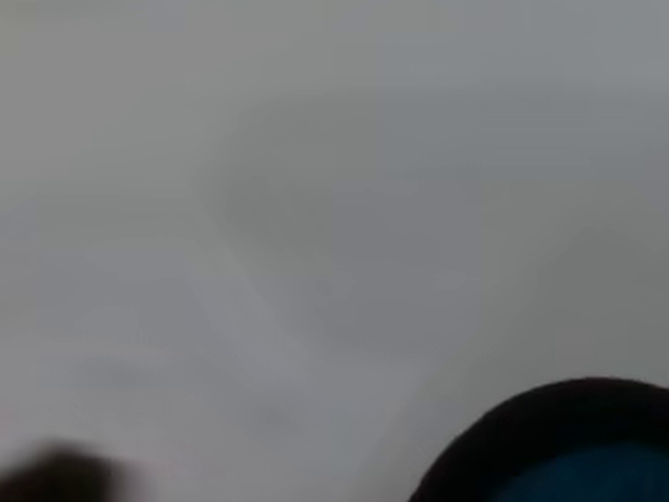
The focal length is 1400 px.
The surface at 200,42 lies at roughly 33.9 cm from the camera.
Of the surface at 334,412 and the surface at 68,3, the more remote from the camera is the surface at 68,3.
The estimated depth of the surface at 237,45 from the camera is 33.7 cm.
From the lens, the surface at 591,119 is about 31.8 cm away.
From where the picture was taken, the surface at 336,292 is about 30.6 cm away.
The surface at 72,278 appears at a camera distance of 31.5 cm.
